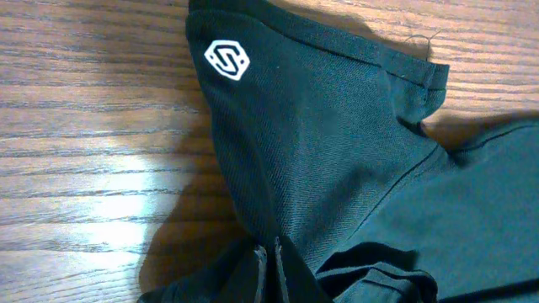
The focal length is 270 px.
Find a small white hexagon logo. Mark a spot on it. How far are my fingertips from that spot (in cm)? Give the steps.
Where the fingertips would meet: at (268, 248), depth ≈ 9.5 cm
Small white hexagon logo: at (225, 55), depth ≈ 12.7 cm
Ahead = object depth - fingertip depth = 12.7 - 9.5 = 3.2 cm
Right of the fingertips ≈ -2.1 cm
Down from the fingertips ≈ -7.9 cm
Distance = √(ahead² + right² + down²) = √(3.2² + (-2.1)² + (-7.9)²) = 8.8 cm
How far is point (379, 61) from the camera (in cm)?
15.6
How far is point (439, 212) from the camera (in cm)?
20.9
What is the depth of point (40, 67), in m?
0.116
